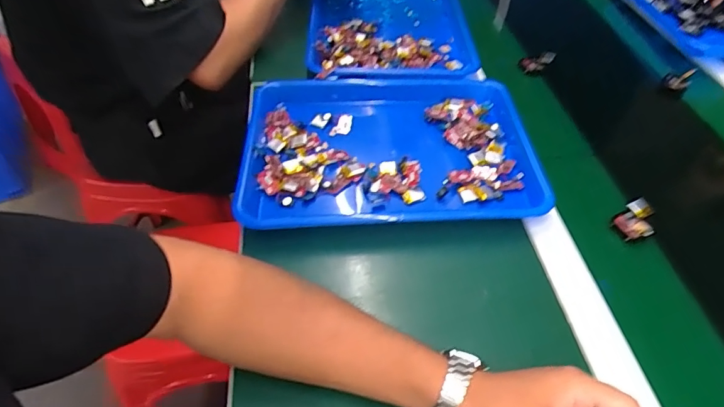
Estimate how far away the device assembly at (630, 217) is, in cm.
51.2
